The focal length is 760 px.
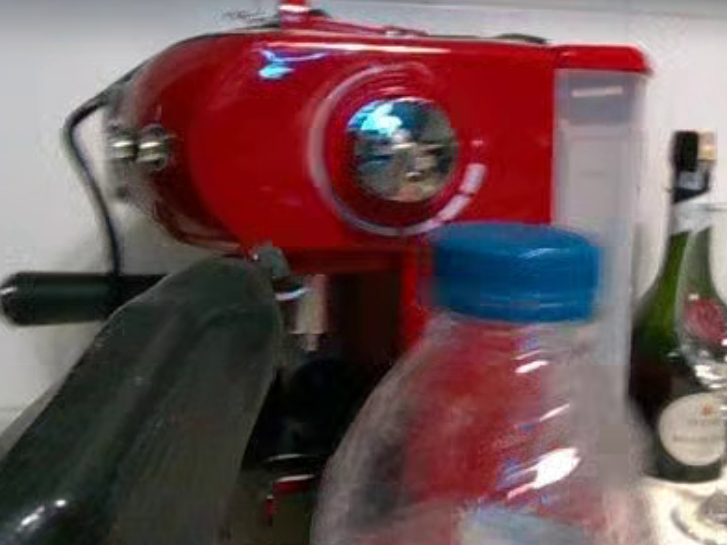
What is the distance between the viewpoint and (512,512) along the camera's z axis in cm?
12.3

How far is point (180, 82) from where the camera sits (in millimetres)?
327

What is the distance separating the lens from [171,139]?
0.323 metres

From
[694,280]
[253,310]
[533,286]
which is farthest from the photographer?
[694,280]

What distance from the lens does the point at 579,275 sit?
0.125 m

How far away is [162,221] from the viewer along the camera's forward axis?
0.363 metres

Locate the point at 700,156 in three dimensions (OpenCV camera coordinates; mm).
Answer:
(233, -79, 493)

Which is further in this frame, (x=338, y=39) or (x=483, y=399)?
(x=338, y=39)

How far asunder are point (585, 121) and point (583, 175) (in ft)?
0.086

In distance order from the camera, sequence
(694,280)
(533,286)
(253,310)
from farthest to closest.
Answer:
(694,280), (533,286), (253,310)

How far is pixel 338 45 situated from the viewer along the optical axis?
318 millimetres

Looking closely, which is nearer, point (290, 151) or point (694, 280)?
point (290, 151)

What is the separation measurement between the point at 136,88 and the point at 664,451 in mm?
399

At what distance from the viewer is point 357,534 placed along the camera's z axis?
0.136 metres

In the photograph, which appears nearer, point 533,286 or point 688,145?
point 533,286

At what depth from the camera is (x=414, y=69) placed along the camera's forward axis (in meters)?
0.322

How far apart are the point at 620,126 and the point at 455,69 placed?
9.6 centimetres

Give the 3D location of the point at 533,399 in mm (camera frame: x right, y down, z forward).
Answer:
(29, 22, 126)

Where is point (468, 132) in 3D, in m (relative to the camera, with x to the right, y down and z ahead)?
(0.047, -0.062, 0.330)

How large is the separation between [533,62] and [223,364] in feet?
0.938

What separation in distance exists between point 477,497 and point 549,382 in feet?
0.073

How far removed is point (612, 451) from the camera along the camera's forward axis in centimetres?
13.0

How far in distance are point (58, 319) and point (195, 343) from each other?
0.356m
